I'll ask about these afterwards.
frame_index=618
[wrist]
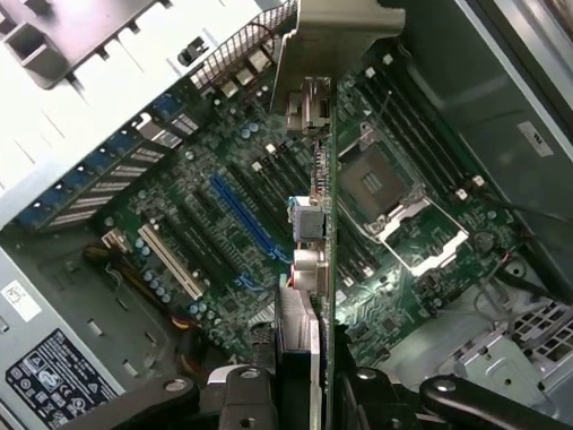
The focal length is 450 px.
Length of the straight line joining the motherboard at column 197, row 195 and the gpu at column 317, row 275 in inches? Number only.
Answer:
11.5
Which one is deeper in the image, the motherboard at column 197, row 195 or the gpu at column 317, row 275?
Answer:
motherboard
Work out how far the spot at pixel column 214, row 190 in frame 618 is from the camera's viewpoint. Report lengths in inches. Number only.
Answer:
16.7
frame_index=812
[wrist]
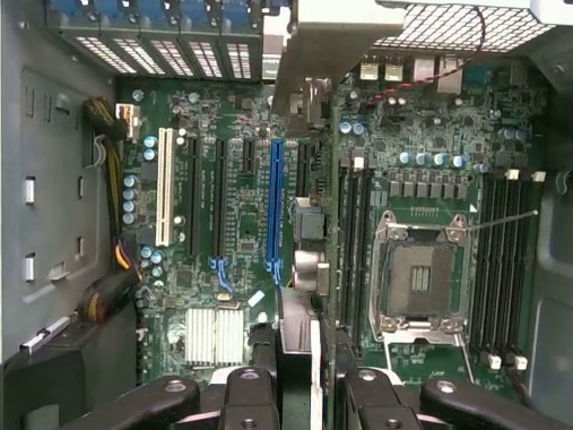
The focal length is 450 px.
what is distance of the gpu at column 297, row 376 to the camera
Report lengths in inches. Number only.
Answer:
4.7
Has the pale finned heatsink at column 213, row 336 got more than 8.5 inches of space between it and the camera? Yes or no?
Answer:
Yes.
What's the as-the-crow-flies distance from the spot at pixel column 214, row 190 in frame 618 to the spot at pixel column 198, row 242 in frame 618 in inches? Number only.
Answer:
2.1
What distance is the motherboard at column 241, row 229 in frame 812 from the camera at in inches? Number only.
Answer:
13.3
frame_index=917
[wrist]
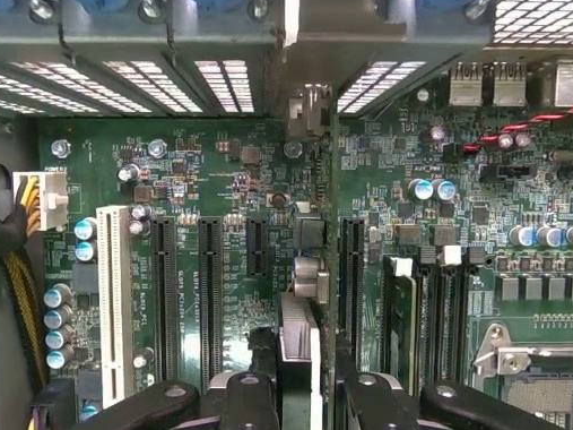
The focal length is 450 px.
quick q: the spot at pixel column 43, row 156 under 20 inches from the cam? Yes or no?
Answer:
Yes.
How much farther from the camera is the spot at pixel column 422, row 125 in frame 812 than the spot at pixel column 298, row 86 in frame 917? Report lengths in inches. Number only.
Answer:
8.5
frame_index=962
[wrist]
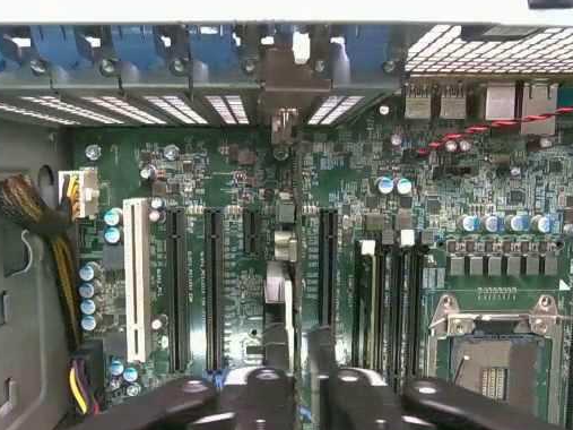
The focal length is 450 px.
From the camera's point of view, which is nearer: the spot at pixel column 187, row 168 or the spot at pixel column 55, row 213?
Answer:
spot at pixel column 55, row 213
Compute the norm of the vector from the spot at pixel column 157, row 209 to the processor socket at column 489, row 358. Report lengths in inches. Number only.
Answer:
7.9
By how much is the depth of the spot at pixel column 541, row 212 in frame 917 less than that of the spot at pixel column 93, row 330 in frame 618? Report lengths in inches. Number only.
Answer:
4.2
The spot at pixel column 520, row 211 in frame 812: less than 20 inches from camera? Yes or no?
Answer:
Yes.
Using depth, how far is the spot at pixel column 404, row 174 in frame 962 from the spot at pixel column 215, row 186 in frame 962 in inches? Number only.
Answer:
4.0
